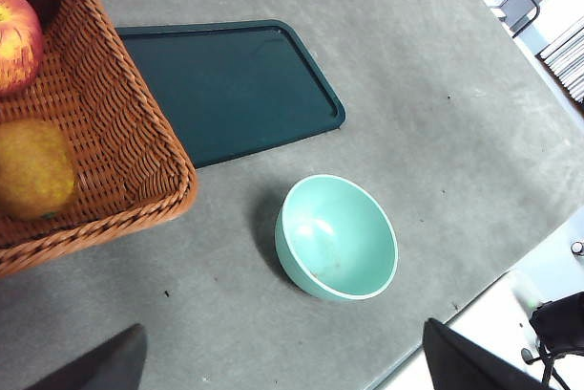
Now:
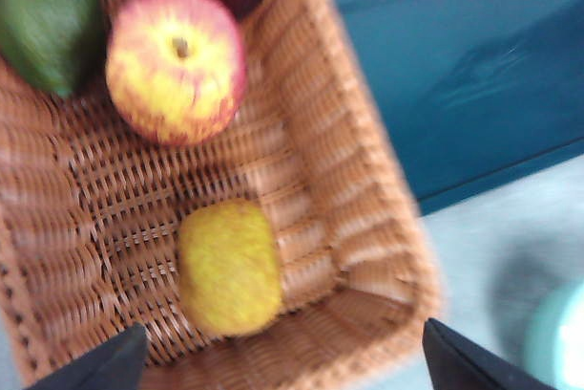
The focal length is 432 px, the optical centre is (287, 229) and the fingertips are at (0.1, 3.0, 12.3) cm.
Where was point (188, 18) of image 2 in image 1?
out of view
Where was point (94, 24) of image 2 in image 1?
out of view
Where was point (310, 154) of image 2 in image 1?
[101, 111]
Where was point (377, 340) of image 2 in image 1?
[152, 204]
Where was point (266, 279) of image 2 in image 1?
[62, 166]
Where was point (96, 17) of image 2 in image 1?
out of view
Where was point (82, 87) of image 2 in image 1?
out of view
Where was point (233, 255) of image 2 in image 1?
[33, 147]
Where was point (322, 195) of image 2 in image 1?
[112, 139]
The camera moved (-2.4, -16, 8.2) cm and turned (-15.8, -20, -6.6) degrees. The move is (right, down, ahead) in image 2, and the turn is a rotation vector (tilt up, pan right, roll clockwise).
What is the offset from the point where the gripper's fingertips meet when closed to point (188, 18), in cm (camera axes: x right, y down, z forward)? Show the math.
Same point in image 1: out of view, so can't triangulate
Depth ≈ 20.8 cm
Right of the camera ≈ -4.7 cm
Down from the camera ≈ -10.0 cm
From the fingertips = (right, down, depth) - fingertips = (-4.7, -10.0, 20.8) - (0.1, 3.0, 12.3) = (-4.8, -13.0, 8.5) cm
Between the fingers? no
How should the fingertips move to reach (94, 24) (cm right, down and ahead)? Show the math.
Same point in image 1: out of view, so can't triangulate
Depth ≈ 22.5 cm
Right of the camera ≈ -9.9 cm
Down from the camera ≈ -10.6 cm
From the fingertips = (right, down, depth) - fingertips = (-9.9, -10.6, 22.5) - (0.1, 3.0, 12.3) = (-10.0, -13.6, 10.2) cm
Between the fingers? no
